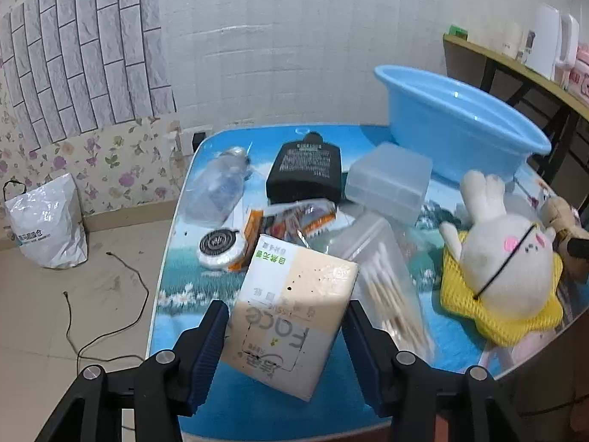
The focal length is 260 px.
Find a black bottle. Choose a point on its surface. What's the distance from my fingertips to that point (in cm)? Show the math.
Where the fingertips would meet: pixel (283, 307), depth ≈ 13.1 cm
Black bottle: pixel (307, 168), depth ≈ 21.0 cm
Ahead = object depth - fingertip depth = 21.0 - 13.1 = 7.9 cm
Right of the fingertips ≈ 2.0 cm
Down from the fingertips ≈ -9.3 cm
Total distance = sqrt(ahead^2 + right^2 + down^2) = sqrt(7.9^2 + 2.0^2 + (-9.3)^2) = 12.4 cm
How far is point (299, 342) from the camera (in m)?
0.10
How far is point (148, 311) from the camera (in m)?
0.74
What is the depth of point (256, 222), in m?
0.21
